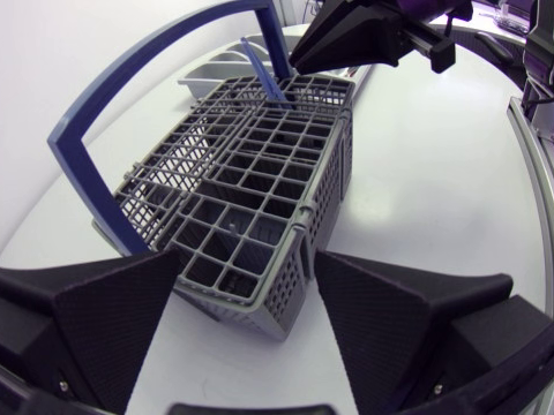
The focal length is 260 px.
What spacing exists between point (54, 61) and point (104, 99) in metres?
0.586

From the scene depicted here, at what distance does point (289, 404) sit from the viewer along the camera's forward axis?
0.558 ft

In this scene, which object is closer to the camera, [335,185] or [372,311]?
[372,311]

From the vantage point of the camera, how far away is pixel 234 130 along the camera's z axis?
0.195 m

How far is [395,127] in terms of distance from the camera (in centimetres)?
34.9

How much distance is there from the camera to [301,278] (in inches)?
7.39

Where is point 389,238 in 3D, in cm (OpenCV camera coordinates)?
(11.5, 3.2, 24.9)

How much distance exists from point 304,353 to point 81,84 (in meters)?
0.698

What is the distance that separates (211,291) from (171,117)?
47.1cm

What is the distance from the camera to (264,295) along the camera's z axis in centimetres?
12.2

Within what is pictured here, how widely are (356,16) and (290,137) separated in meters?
0.110

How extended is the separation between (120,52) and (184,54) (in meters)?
0.250

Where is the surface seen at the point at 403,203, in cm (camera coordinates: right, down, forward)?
(14.2, -0.2, 27.0)

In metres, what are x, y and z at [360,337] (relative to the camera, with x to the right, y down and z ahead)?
(0.027, 0.040, 0.072)

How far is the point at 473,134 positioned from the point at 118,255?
542mm

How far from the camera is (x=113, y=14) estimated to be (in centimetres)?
44.6

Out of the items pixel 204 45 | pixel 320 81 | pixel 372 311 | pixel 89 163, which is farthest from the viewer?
pixel 204 45

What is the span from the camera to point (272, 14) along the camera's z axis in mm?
180

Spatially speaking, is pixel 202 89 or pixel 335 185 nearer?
pixel 335 185

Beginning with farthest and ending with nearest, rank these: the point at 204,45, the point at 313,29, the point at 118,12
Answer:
the point at 204,45, the point at 118,12, the point at 313,29

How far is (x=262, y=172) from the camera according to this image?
17.6 centimetres

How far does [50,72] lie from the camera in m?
0.363

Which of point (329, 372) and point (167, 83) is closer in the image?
point (329, 372)
